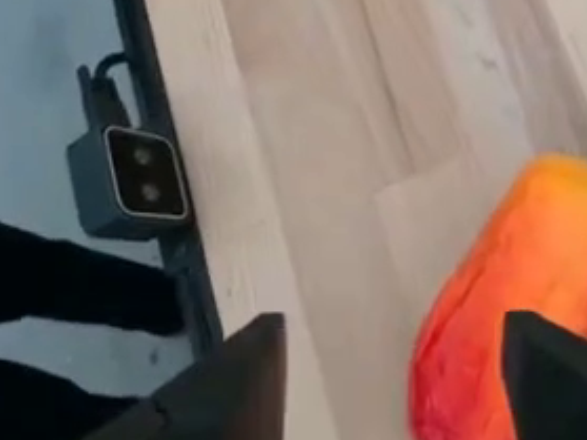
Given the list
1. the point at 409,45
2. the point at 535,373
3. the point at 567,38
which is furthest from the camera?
the point at 409,45

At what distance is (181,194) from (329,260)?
0.265 feet

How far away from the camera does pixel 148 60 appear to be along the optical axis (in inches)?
14.24

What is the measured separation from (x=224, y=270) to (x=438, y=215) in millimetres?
108

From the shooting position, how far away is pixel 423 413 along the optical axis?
0.753 feet

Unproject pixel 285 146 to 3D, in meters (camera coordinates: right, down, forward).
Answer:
(-0.004, -0.034, 0.318)

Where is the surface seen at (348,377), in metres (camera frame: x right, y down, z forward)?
(0.024, 0.068, 0.294)

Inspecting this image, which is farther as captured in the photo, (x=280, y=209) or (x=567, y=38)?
(x=280, y=209)

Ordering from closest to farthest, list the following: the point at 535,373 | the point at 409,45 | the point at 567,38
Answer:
the point at 535,373 → the point at 567,38 → the point at 409,45

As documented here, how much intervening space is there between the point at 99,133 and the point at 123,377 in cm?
115.8

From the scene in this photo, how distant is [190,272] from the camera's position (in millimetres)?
339

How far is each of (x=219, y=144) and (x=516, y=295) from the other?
173 mm

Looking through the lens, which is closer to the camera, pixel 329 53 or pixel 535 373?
pixel 535 373

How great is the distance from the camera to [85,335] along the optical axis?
4.689ft

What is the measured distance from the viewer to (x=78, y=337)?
1.435 metres

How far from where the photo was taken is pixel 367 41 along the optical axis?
0.302 m

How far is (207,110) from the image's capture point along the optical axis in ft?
1.118

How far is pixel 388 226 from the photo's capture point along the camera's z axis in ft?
0.952

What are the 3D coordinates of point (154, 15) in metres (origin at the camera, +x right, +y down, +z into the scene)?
(-0.073, -0.108, 0.363)

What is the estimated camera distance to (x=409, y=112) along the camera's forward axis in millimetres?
290

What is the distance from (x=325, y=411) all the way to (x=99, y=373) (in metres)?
1.201

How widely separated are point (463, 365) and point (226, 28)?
0.678ft

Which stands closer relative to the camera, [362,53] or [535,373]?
[535,373]
